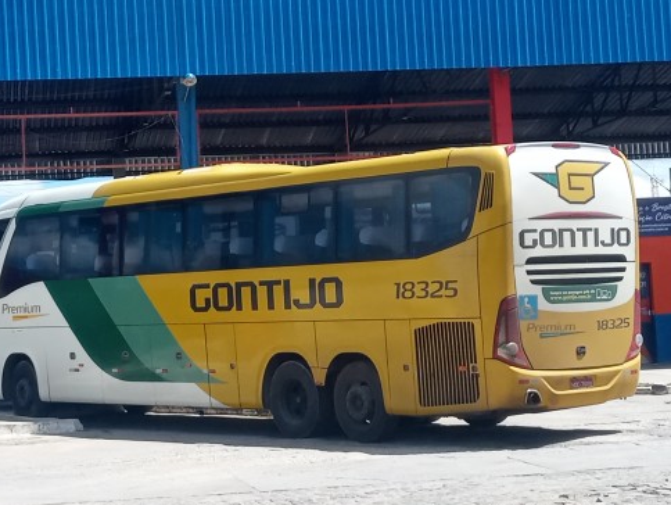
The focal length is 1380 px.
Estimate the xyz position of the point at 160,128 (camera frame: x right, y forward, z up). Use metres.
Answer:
(-4.05, 31.77, 2.86)

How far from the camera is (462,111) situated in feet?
110

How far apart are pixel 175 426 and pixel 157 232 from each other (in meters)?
3.19

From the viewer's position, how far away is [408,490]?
1192 cm

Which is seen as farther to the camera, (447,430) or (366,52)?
(366,52)

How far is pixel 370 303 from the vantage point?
1596 cm

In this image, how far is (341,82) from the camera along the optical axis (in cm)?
2976

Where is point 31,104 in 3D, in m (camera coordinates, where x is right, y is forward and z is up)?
(-6.39, 28.85, 3.10)

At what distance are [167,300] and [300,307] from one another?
2410 millimetres

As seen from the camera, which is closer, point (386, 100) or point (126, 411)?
point (126, 411)

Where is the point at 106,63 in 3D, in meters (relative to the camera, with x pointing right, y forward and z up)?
(-4.11, 24.60, 3.39)

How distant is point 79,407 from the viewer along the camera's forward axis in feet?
71.3

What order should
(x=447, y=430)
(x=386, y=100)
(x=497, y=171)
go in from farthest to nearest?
(x=386, y=100), (x=447, y=430), (x=497, y=171)

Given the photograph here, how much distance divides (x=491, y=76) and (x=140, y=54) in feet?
21.7

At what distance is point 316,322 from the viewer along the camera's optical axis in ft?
54.5

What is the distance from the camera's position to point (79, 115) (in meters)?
25.4

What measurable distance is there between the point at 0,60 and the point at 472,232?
40.3 feet

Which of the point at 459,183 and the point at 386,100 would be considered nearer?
the point at 459,183

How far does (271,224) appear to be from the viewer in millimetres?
17075

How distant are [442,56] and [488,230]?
11125mm

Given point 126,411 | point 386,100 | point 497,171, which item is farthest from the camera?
point 386,100

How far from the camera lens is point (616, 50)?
25.9m

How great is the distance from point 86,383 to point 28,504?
7742 millimetres
